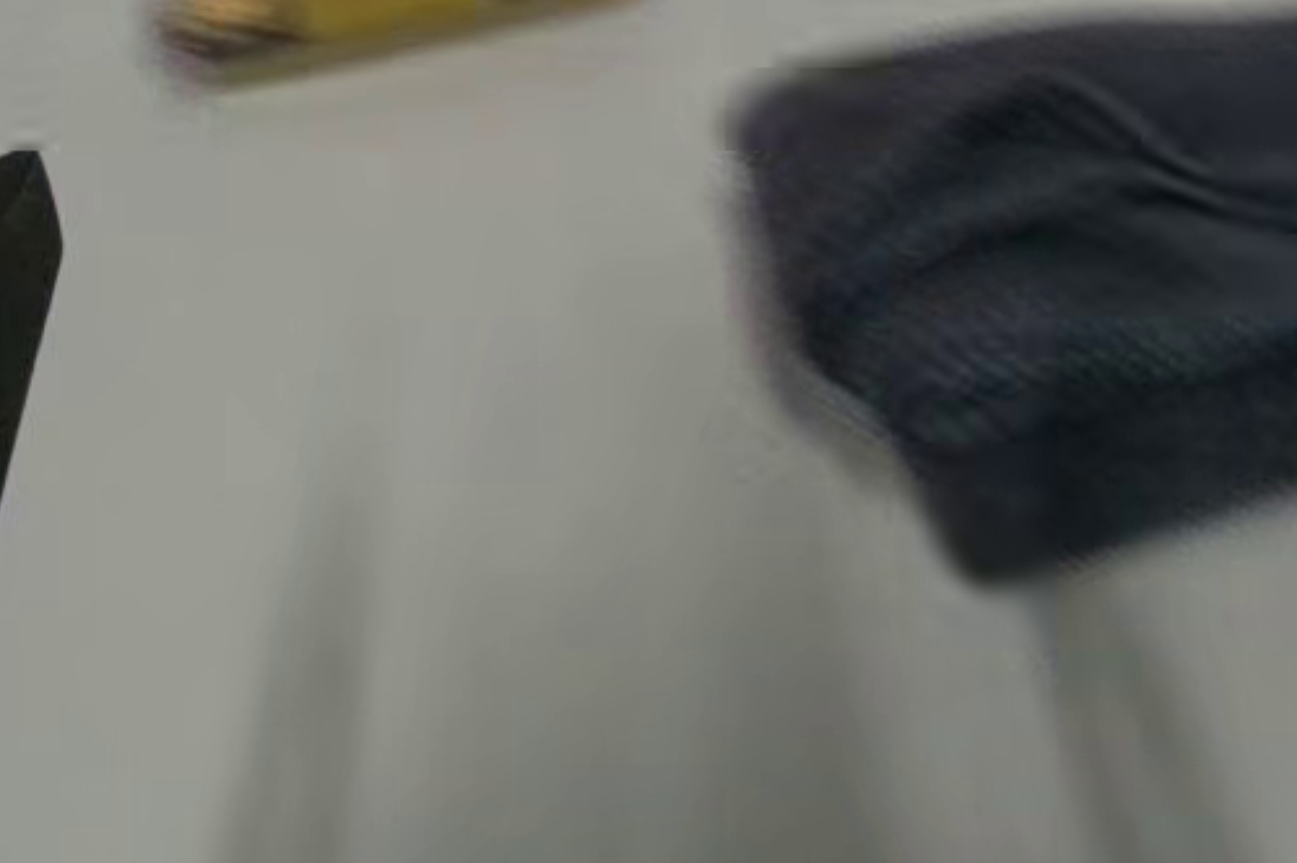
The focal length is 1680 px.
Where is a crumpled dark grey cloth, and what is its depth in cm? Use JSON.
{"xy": [1105, 266], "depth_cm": 22.8}
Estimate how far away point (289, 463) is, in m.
0.294
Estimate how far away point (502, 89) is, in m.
0.368
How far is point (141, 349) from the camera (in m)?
0.329
